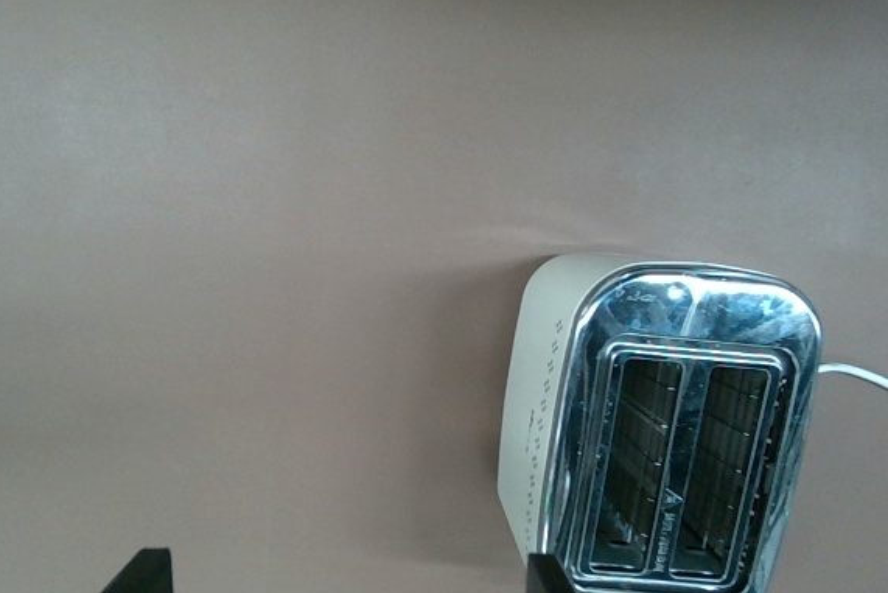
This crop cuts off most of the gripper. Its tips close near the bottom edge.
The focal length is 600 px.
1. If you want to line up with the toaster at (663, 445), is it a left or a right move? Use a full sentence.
The toaster at (663, 445) is positioned to the gripper's right.
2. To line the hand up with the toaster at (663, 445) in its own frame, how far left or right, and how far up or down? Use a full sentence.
To line the gripper up with the toaster at (663, 445) in its own frame, it should move 7.0 in to the right and 1.0 in down.
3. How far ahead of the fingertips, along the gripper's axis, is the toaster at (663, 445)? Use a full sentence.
Counting only the direction the gripper points, the toaster at (663, 445) is ahead of the jaw tips by 7.9 in.
